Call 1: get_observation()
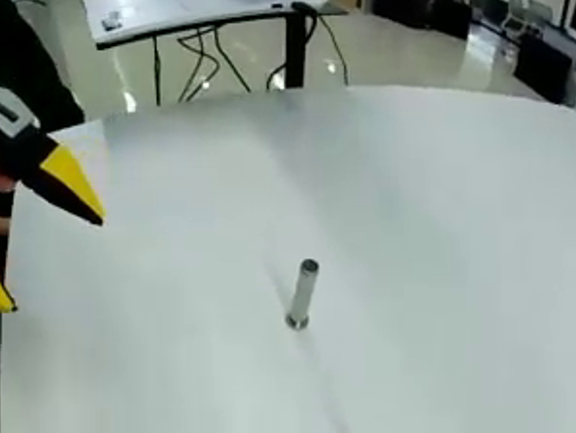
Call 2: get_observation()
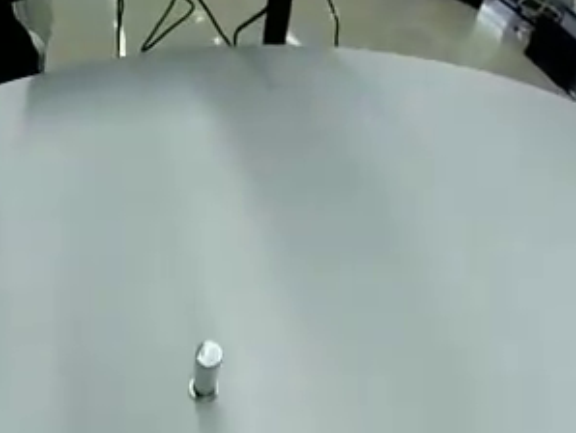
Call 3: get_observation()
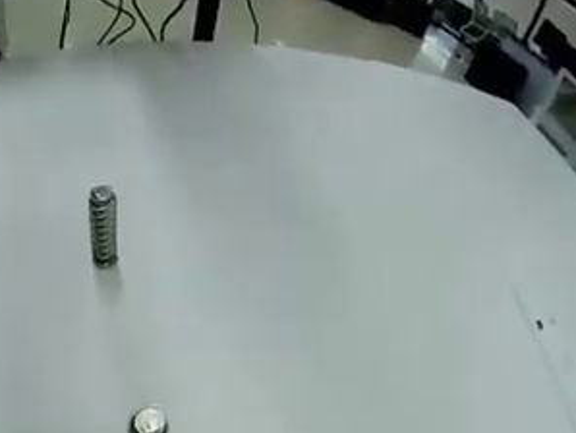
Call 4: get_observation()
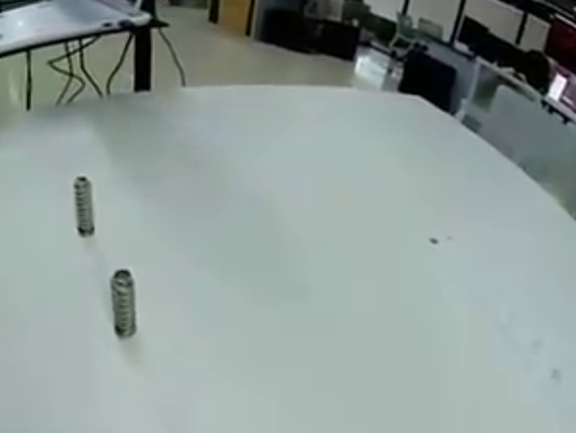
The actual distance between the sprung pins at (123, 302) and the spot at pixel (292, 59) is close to 454.7 cm.
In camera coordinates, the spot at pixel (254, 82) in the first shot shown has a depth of 241.8 cm.
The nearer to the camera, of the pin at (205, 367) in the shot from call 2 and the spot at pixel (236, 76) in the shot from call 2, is the pin at (205, 367) in the shot from call 2.
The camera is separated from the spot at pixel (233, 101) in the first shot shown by 53.8 cm.
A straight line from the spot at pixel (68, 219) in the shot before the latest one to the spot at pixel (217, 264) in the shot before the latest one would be 10.8 cm long.
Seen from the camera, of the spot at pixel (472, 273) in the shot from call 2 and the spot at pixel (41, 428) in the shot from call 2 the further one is the spot at pixel (472, 273) in the shot from call 2.
